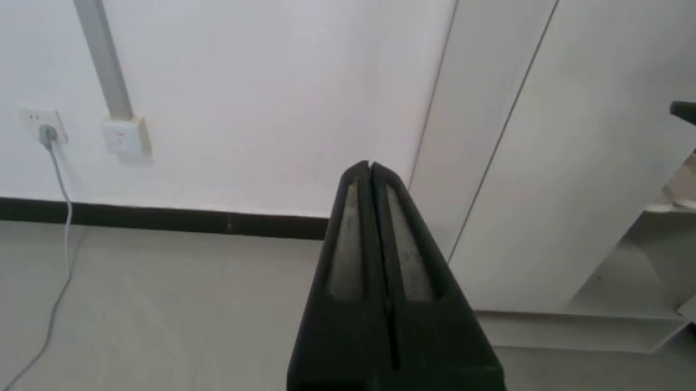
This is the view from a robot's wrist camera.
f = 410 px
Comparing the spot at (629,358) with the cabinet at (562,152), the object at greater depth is the spot at (629,358).
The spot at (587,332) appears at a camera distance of 82 cm.
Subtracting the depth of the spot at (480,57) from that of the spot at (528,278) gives 13 cm.
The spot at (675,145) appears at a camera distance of 47 cm.
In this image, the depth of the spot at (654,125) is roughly 45 cm.
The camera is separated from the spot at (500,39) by 44 cm.
